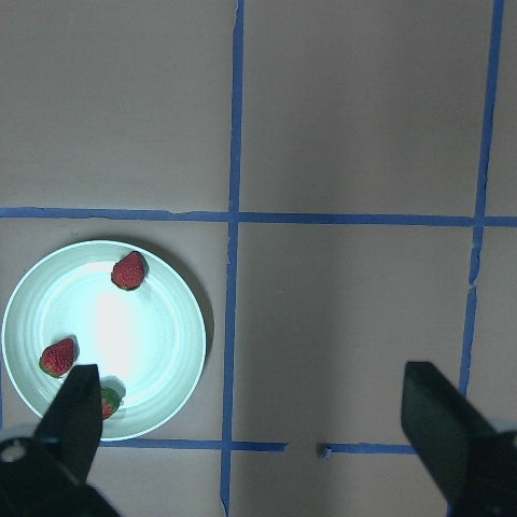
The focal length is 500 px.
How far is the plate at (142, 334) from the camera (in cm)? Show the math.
Real size ≈ 19.7 cm
Edges: (9, 300), (200, 373)
Apparent size = sqrt((200 - 9)^2 + (373 - 300)^2) = 204 px
Distance from the camera = focal length * real size / apparent size = 500 * 19.7 / 204 = 48.3 cm
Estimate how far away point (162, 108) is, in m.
0.479
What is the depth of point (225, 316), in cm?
50.5
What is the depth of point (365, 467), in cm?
52.3
